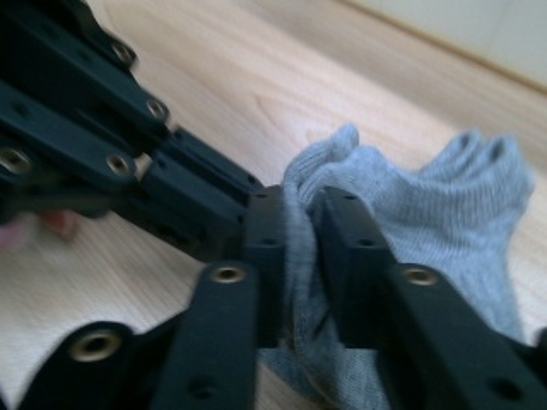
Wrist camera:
From the camera, the point at [431, 43] is more distant than the point at [170, 214] by 82 millimeters.
The range from the camera to the point at [477, 130] is 154 millimeters.
Of the point at [380, 281] and the point at [223, 169], the lower depth value goes to the point at [380, 281].
